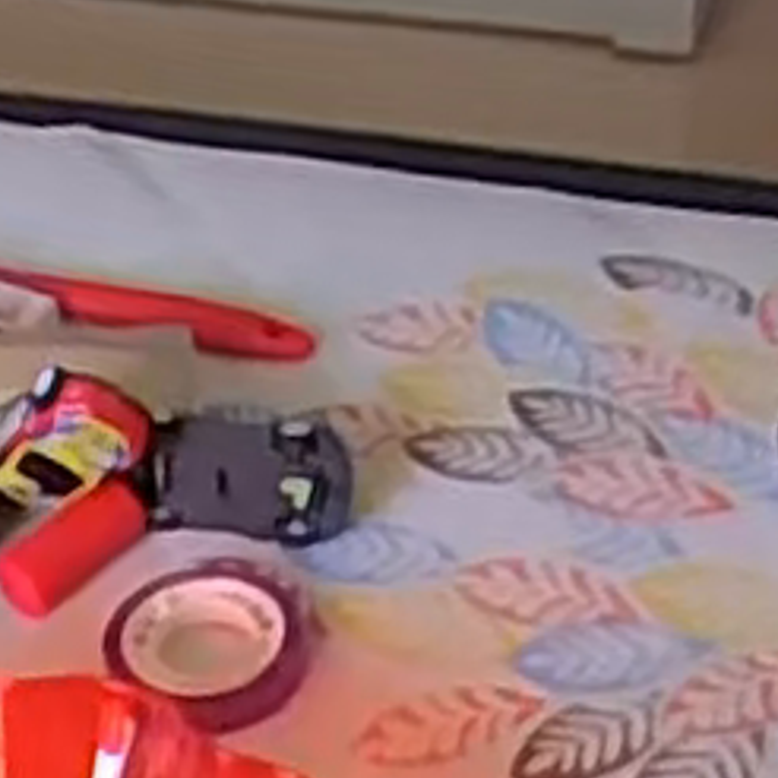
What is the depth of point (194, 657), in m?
0.558
